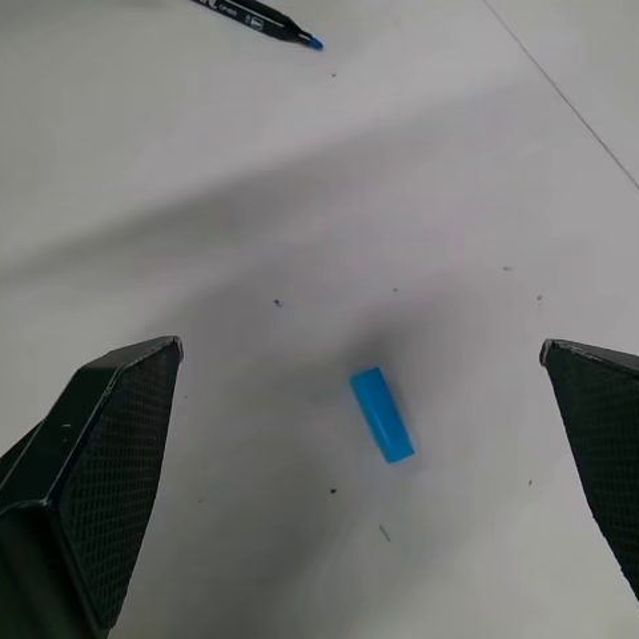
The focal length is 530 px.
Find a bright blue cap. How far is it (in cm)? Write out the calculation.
Position in the image: (372, 392)
Edges: (363, 372), (400, 458)
Size in the image = √((400 − 363)² + (458 − 372)²) = 94 px
True size ≈ 3.1 cm
Depth = focal length × true size ÷ size in the image = 530 × 3.1 ÷ 94 = 17.5 cm
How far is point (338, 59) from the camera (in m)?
0.259
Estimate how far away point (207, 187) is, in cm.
20.9
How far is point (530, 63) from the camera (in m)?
0.303
